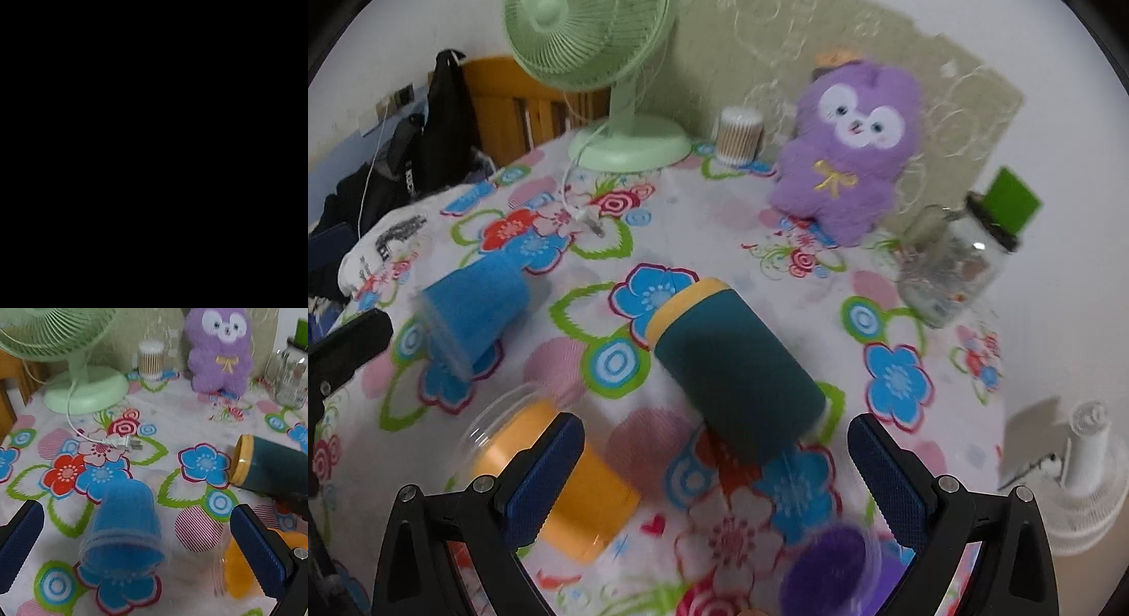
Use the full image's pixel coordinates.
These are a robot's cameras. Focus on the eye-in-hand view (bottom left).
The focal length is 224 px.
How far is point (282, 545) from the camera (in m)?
0.068
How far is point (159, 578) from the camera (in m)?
0.185
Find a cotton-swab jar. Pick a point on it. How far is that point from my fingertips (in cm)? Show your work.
Where the fingertips would meet: pixel (135, 495), depth ~ 13.1 cm
Cotton-swab jar: pixel (151, 359), depth ~ 44.3 cm
Ahead = object depth - fingertip depth = 44.3 - 13.1 = 31.2 cm
Right of the fingertips ~ 3.2 cm
Down from the fingertips ~ -19.7 cm
Straight-line distance = sqrt(ahead**2 + right**2 + down**2) = sqrt(31.2**2 + 3.2**2 + (-19.7)**2) = 37.0 cm
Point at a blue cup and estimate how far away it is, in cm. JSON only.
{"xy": [125, 530], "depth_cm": 15.3}
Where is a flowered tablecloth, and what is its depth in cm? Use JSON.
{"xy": [170, 417], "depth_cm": 37.3}
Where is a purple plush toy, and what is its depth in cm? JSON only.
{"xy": [219, 344], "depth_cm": 36.9}
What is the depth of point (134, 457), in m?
0.307
